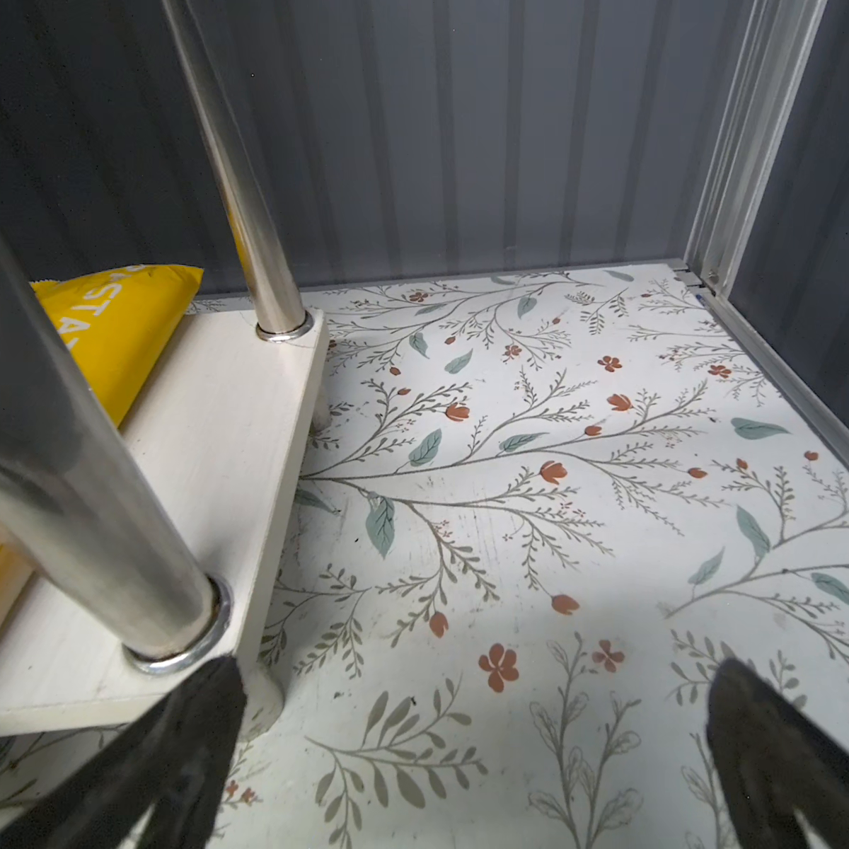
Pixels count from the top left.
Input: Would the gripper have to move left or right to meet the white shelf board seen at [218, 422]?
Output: left
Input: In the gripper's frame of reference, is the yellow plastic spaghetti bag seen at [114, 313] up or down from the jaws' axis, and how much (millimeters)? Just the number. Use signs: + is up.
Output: 29
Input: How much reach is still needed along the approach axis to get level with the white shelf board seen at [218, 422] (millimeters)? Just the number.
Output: 122
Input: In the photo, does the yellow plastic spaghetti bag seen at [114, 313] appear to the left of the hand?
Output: Yes
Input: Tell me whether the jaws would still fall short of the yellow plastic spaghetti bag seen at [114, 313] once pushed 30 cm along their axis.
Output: No
